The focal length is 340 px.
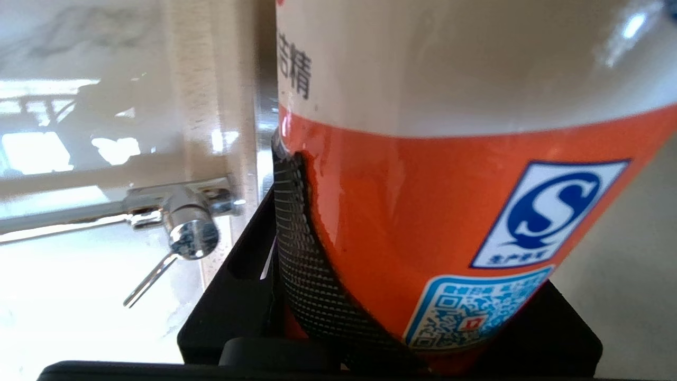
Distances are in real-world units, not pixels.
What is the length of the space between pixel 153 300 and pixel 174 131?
247mm

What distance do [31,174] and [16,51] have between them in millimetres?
117

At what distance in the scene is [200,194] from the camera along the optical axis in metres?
0.356

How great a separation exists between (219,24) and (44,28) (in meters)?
0.152

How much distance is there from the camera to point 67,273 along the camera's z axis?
0.404 meters

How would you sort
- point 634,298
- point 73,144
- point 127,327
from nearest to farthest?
point 634,298 → point 73,144 → point 127,327

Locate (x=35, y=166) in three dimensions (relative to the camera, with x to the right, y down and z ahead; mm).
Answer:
(-308, -28, 343)

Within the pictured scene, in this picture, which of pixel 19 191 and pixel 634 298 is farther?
pixel 19 191

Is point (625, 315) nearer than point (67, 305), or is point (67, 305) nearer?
point (625, 315)

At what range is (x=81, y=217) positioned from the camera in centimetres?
32.8

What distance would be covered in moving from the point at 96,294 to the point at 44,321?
61 millimetres

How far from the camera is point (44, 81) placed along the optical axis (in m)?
0.320

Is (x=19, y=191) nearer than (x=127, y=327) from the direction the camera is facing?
Yes

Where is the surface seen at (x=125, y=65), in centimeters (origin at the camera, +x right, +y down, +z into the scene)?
(-21.5, -13.0, 34.2)

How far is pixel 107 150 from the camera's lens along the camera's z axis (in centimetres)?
36.3

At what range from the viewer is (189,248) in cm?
31.4

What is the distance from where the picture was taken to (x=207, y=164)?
1.349ft

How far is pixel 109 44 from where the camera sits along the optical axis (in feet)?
1.086

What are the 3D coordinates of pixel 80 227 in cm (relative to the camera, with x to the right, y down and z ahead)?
(-26.5, 3.3, 34.6)

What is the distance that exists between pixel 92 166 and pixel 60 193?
1.74 inches

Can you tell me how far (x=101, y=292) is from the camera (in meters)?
0.433

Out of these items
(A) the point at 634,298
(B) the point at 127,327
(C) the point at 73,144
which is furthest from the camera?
(B) the point at 127,327

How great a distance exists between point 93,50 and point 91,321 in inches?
13.27
